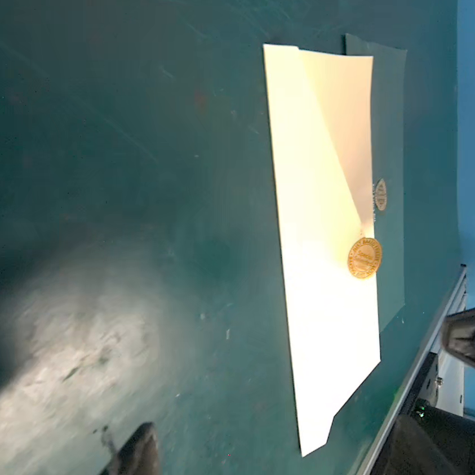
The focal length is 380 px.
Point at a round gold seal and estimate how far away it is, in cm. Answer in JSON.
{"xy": [365, 256], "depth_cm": 23.7}
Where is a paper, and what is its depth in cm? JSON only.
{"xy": [316, 84], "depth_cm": 21.4}
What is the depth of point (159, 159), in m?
0.134
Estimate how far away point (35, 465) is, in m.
0.108
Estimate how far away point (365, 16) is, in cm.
25.9
